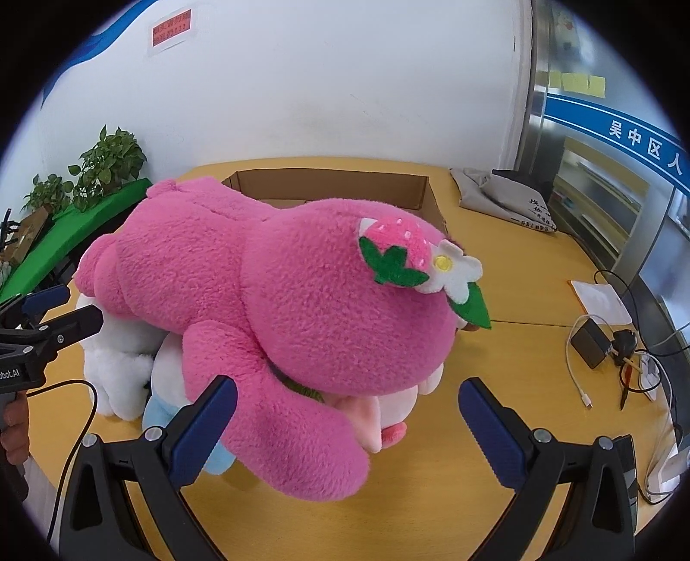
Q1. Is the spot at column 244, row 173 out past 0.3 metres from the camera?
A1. Yes.

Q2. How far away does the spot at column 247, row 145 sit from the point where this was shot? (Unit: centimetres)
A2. 87.9

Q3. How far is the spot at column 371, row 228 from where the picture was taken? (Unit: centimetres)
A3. 9.2

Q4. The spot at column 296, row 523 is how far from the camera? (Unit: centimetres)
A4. 16.5

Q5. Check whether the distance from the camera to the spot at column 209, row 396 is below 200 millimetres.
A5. Yes.

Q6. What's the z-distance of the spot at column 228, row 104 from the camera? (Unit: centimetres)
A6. 74.8

